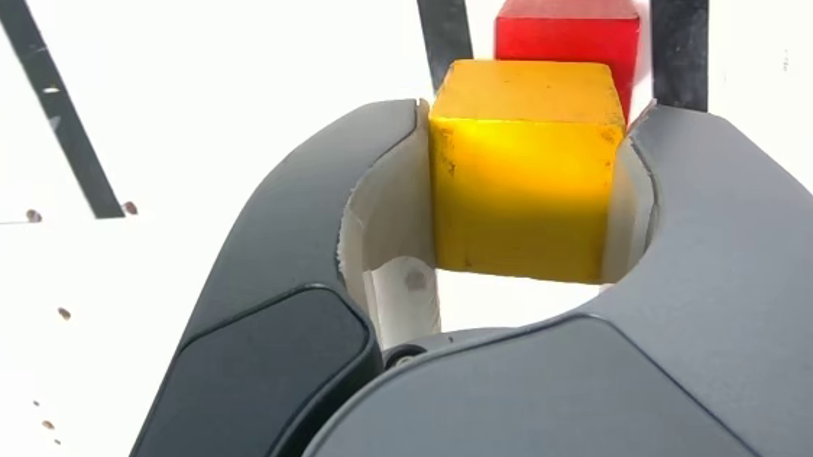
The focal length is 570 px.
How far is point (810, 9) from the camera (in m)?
0.177
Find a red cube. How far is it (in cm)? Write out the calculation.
Location: (538, 28)
Edges: (495, 41), (636, 58)
Apparent size = √((636 - 495)² + (58 - 41)²) = 142 px
True size ≈ 3.8 cm
Distance from the camera = focal length × true size / apparent size = 570 × 3.8 / 142 = 15.3 cm
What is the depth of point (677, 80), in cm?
19.5
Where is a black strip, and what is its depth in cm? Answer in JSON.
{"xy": [23, 29], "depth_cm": 24.8}
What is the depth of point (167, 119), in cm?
25.1
